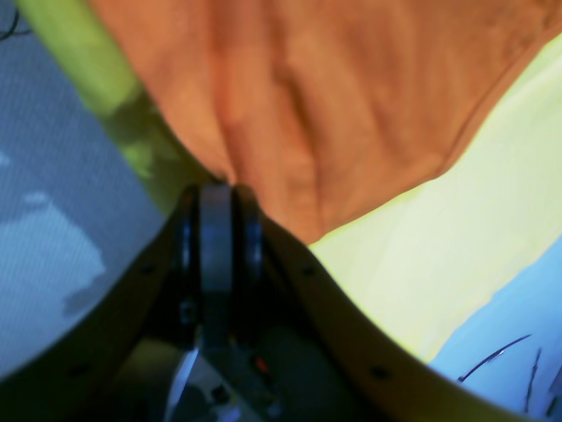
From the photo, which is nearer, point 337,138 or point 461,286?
point 337,138

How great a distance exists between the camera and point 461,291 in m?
0.35

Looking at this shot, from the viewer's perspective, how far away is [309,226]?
0.556 ft

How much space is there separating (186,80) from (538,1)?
0.638 feet

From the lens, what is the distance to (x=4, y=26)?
0.10 metres

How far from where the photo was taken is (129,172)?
0.14 metres

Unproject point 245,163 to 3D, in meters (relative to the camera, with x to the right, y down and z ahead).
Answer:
(-0.013, -0.016, 0.136)

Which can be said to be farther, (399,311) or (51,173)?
(399,311)

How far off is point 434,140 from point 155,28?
145mm

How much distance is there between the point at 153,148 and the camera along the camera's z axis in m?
0.13

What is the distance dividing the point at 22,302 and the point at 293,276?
0.11m

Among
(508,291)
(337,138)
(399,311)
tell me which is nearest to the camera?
(337,138)

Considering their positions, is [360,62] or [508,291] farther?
[508,291]

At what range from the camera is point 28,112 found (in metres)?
0.11

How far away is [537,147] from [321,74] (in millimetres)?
234

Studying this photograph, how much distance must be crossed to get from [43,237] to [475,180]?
0.26m

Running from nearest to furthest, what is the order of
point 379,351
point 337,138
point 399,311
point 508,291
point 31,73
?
point 379,351, point 31,73, point 337,138, point 399,311, point 508,291

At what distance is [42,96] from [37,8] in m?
0.02

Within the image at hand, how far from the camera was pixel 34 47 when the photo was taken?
10.6 cm

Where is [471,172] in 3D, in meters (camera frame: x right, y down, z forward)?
(0.121, -0.024, 0.273)

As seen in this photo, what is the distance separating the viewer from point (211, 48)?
120 mm

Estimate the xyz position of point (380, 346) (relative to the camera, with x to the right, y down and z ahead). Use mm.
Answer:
(16, 22, 66)

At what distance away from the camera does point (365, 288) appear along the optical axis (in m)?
0.26
